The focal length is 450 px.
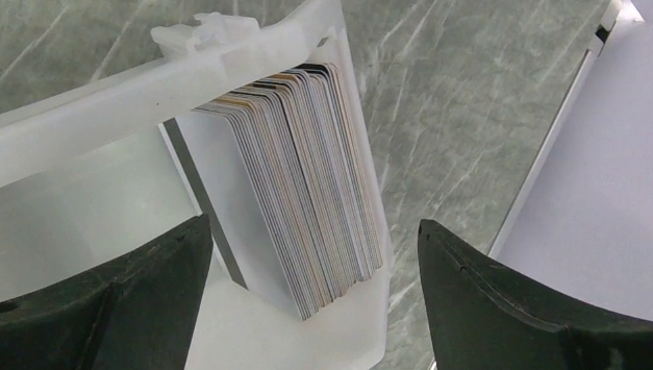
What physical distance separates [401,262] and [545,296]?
0.612 feet

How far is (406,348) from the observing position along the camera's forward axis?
30.0 cm

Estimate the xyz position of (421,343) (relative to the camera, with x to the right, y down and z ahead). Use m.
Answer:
(0.064, 0.106, 0.305)

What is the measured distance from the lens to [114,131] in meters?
0.10

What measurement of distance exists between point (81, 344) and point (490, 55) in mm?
236

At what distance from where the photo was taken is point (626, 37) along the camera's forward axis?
31.8 centimetres

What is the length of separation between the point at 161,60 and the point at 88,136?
0.08m

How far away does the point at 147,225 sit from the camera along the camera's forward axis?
18.4cm

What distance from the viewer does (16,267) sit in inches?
6.53

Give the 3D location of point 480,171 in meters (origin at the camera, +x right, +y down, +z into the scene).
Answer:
(0.094, -0.008, 0.274)

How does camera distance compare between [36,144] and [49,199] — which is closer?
[36,144]

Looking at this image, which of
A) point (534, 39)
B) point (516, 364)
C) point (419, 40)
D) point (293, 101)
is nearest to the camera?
point (516, 364)

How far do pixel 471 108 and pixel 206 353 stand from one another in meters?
0.18

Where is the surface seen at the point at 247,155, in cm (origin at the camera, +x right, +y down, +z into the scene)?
(-2.5, -0.9, 14.0)

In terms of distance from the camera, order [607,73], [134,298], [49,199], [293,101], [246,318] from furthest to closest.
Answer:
1. [607,73]
2. [246,318]
3. [49,199]
4. [293,101]
5. [134,298]

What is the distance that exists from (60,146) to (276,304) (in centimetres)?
11.1

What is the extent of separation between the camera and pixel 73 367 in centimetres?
7.2

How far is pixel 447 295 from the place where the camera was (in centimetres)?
11.1

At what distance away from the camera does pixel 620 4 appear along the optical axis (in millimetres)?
304

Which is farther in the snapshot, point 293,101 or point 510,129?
point 510,129

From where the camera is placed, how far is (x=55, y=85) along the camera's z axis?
154 mm

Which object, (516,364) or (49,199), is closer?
(516,364)
